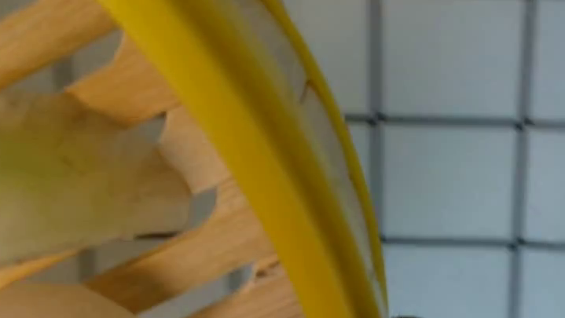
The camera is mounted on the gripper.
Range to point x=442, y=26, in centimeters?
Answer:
Around 22.6cm.
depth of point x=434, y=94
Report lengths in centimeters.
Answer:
Around 23.2cm.
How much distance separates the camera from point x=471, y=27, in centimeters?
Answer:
Around 22.5cm.
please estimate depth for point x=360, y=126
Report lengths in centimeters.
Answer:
Around 23.7cm.
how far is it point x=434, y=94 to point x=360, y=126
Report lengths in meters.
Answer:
Around 0.026m.
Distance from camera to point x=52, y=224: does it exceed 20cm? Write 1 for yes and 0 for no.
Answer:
0
